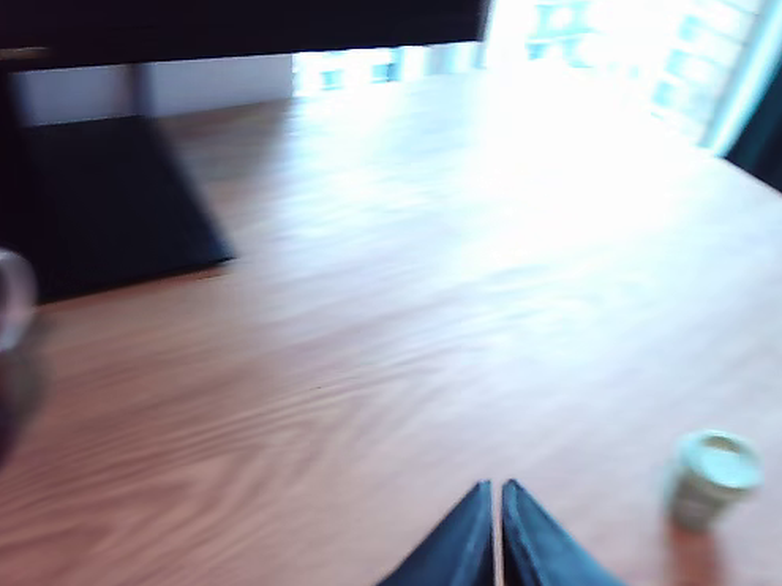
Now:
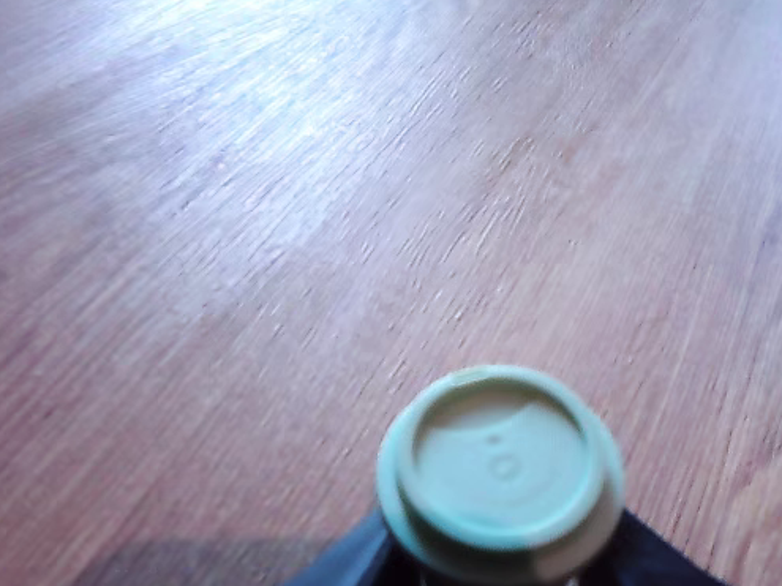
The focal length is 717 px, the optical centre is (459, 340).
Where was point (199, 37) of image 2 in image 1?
[542, 236]
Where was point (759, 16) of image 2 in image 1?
out of view
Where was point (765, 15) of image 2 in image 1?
out of view
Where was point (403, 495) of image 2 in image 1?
moved
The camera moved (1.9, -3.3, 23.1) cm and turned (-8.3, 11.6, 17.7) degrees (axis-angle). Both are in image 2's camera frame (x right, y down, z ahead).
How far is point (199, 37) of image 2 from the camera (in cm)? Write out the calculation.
Same point in image 1: (542, 236)
Lens distortion: small
Corrected for the turn = (542, 236) rotated by (8.3, -11.6, -17.7) degrees = (345, 129)
Parallax in x = 345 - 199 = 146 px
Pixels from centre = 345 - 459 = -114 px
Depth = (focal length · move right - pixels from centre · move ahead) / parallax = (717 · 1.9 - (-114) · 23.1) / 146 = (1362.3 - (-2633.4)) / 146 = 3995.7 / 146 = 27.4 cm
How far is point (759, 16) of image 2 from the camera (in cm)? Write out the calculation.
Same point in image 1: out of view, so can't triangulate
Estimated depth ≈ 32.7 cm
